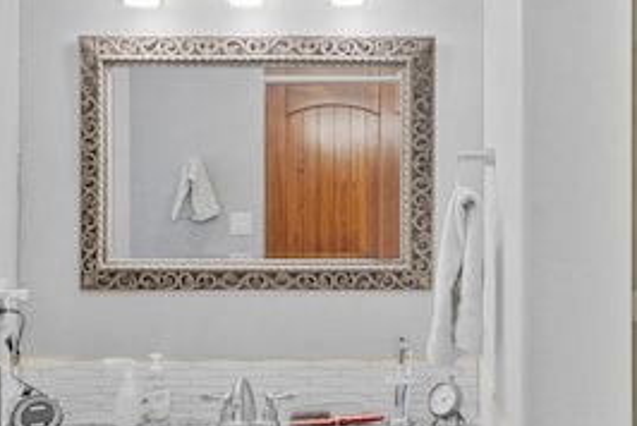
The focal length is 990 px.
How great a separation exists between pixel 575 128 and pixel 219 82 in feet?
4.08

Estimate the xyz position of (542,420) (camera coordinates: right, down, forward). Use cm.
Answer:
(36, 33, 155)

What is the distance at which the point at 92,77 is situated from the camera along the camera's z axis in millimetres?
2603

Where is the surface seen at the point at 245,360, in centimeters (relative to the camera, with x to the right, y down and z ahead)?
(-18, 38, 260)

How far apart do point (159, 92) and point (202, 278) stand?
49 centimetres

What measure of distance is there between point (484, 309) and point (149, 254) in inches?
35.7

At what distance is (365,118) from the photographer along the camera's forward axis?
2.54 meters

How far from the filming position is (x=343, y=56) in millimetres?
2534

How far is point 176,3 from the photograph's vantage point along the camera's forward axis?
2.60 m

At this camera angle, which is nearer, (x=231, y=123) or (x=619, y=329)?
(x=619, y=329)

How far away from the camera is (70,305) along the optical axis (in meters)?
2.64

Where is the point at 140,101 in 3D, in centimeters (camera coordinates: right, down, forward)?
(-45, -29, 260)

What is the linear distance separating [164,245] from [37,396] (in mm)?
466

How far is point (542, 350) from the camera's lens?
155 cm

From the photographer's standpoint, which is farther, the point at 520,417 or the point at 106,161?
the point at 106,161

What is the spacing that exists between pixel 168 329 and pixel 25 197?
0.50 meters

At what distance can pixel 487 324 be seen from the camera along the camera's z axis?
7.21ft

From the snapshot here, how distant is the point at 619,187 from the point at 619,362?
0.28 meters

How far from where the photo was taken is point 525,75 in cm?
154

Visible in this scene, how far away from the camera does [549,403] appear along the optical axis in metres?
1.55
